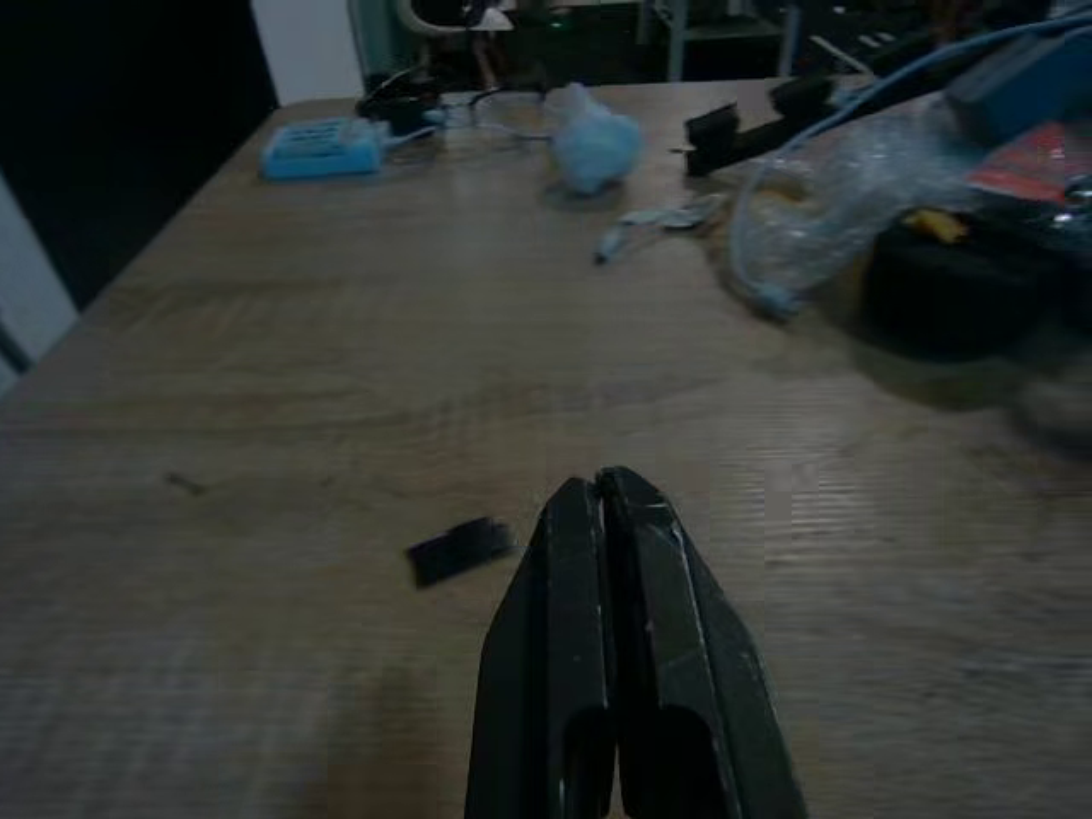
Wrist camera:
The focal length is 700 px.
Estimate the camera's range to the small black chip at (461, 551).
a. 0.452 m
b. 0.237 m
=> b
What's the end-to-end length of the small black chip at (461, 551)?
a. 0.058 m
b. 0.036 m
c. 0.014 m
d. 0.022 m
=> b
